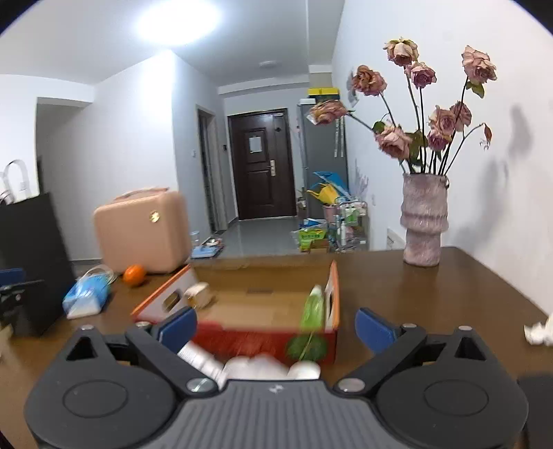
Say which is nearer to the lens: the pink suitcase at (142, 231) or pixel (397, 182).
The pink suitcase at (142, 231), I think.
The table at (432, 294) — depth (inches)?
Approximately 18.6 in.
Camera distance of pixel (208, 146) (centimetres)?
Maybe 389.0 cm.
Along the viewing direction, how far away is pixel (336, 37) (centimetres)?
215.2 cm or so.
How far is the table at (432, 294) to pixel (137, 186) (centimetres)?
Close to 322.0 cm.
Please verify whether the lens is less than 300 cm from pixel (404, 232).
Yes
